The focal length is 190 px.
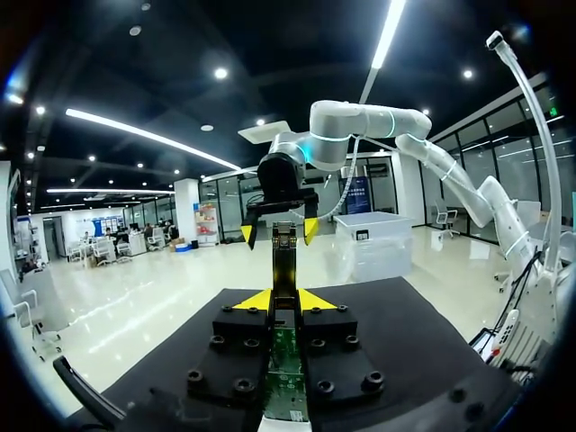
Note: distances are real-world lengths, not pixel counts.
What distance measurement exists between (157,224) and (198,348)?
23.313 ft

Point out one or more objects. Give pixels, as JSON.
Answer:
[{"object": "optical module", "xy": [286, 262]}]

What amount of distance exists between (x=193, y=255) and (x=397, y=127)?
5.434m

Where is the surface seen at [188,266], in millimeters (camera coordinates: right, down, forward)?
(-2271, 1075, 3729)

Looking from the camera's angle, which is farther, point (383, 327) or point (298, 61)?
point (298, 61)

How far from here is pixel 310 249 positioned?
431.4 centimetres

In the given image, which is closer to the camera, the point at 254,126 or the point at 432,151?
the point at 432,151

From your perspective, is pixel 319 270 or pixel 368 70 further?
pixel 319 270

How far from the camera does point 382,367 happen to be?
231mm

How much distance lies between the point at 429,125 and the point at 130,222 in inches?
327.40

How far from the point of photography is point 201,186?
5.994 m

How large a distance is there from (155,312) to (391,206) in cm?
621.4

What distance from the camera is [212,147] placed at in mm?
3918

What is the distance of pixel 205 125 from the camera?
2848 millimetres

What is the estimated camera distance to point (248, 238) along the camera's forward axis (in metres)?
0.298

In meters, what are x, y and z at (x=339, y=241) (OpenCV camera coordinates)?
(0.797, 0.363, 2.947)

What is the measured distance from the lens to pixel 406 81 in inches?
73.25

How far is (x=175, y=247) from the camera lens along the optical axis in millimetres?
5186
